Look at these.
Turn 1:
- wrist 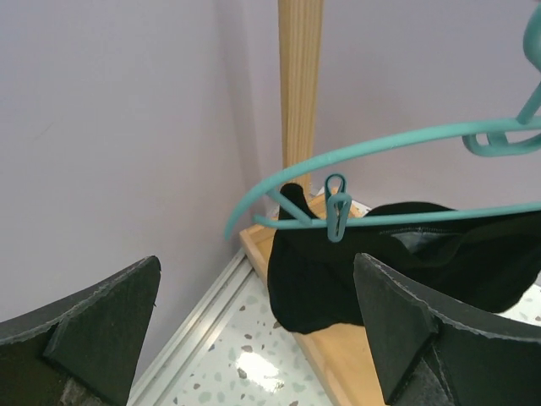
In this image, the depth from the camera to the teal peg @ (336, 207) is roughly 25.2 cm.
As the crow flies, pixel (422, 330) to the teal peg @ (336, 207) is 17.4 cm.
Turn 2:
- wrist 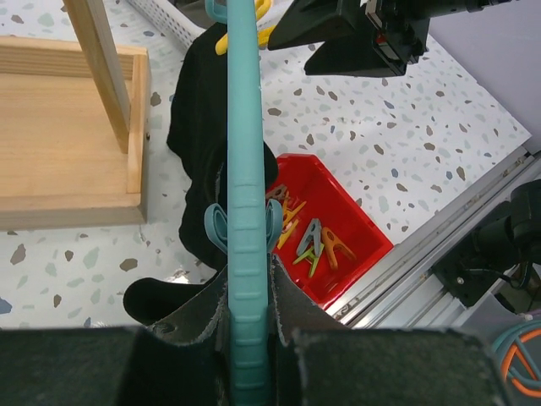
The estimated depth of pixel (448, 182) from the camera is 52.5 cm.
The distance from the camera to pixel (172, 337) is 6.9 cm.
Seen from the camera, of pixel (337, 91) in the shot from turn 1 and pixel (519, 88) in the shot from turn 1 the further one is pixel (337, 91) in the shot from turn 1.
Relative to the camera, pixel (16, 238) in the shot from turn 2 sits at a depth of 35.8 cm.
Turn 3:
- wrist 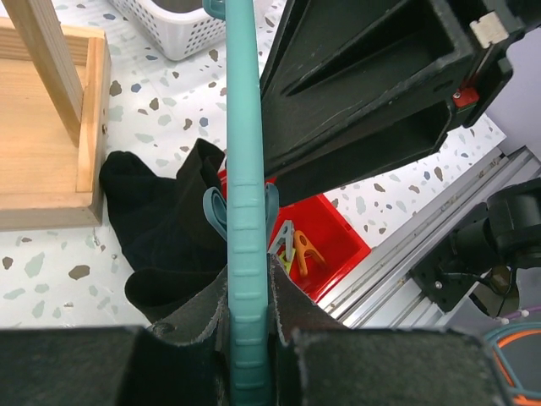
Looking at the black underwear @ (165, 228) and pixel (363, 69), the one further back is the black underwear @ (165, 228).
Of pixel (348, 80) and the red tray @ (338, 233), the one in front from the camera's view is pixel (348, 80).
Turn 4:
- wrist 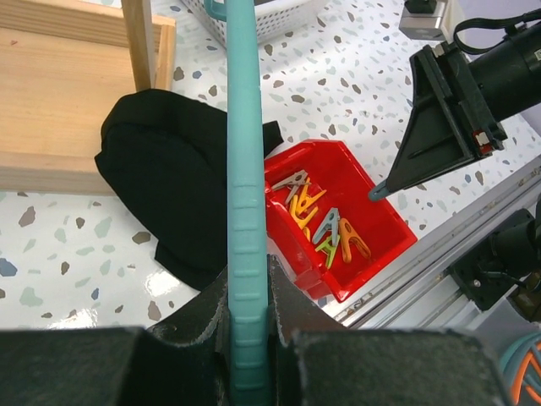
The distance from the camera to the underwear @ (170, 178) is 32.9 cm.
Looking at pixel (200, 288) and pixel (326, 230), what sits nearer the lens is pixel (200, 288).
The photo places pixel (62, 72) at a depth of 40.6 cm.
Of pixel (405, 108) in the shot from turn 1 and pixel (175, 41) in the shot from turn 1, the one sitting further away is pixel (405, 108) in the shot from turn 1.
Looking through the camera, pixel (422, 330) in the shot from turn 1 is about 8.1 cm away.
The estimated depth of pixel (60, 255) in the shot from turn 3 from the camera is 33.1 cm.
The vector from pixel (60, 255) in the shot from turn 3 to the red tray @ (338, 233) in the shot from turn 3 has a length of 28.8 cm.
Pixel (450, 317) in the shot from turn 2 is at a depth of 42.4 cm.
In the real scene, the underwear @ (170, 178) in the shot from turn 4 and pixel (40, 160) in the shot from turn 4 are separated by 12.1 cm, point to point.
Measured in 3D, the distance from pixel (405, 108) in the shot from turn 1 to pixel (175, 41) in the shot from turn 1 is 36.7 cm.
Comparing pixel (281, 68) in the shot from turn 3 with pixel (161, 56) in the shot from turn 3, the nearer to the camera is pixel (281, 68) in the shot from turn 3.
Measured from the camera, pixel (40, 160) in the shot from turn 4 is 30.9 cm away.
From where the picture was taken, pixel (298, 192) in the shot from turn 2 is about 44.1 cm away.
